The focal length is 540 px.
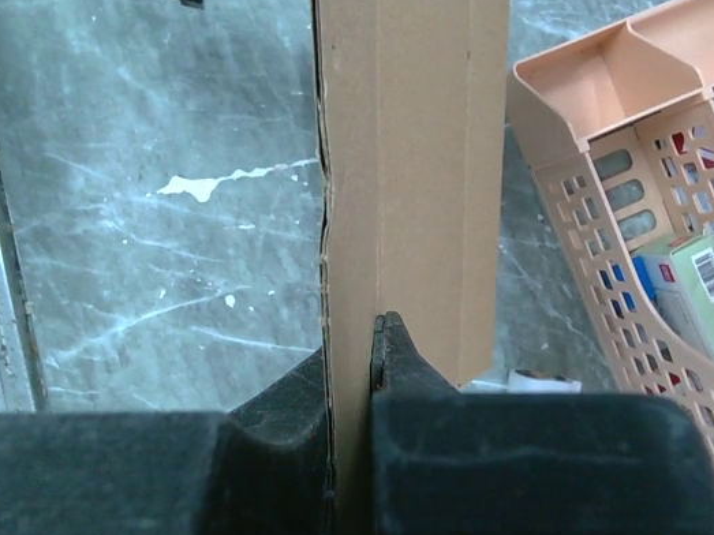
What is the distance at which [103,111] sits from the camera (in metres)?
0.376

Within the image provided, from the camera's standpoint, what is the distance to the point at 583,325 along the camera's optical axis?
1.248ft

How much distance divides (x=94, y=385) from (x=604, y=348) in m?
0.360

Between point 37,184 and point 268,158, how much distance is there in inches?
6.19

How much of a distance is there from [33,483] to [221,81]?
377mm

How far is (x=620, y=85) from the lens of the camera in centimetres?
36.1

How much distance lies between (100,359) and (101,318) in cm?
2.8

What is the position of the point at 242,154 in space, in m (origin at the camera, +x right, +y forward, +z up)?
(-0.079, 0.376, 0.078)

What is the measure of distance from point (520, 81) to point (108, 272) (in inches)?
11.91

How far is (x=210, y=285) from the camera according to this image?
1.248ft

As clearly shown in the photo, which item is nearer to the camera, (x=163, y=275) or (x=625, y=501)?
(x=625, y=501)

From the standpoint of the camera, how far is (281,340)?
38.2 centimetres

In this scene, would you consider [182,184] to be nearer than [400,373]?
No

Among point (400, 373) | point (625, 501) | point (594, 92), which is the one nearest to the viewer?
point (625, 501)

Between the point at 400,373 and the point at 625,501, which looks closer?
the point at 625,501

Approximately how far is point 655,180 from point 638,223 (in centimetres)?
3.2

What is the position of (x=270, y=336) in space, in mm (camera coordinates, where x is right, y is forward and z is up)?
(-59, 382, -48)

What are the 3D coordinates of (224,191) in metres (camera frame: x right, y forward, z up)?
(-0.091, 0.378, 0.053)

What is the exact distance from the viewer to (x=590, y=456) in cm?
3.1

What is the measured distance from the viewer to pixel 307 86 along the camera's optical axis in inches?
14.73

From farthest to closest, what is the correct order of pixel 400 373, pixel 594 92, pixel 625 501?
1. pixel 594 92
2. pixel 400 373
3. pixel 625 501

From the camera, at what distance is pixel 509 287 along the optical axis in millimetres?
379

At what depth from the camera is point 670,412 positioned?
3.3cm
